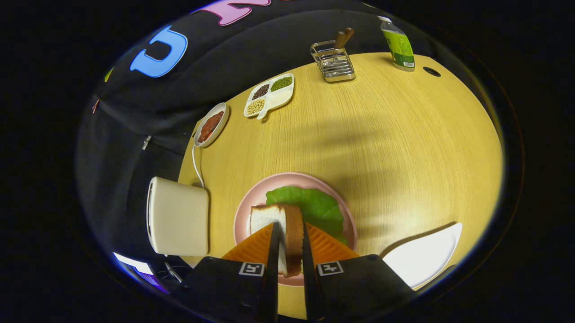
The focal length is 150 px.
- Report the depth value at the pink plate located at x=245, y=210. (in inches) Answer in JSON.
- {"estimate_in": 9.3}
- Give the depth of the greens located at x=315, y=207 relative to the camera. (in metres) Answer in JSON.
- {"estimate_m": 0.181}
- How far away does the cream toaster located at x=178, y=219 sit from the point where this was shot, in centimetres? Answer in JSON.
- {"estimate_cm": 23.1}
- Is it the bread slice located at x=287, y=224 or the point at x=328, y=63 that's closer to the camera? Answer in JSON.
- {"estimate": "bread slice located at x=287, y=224"}
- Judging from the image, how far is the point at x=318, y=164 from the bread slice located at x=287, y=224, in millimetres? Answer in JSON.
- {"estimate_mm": 128}
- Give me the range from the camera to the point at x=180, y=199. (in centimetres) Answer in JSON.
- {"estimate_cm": 25.2}
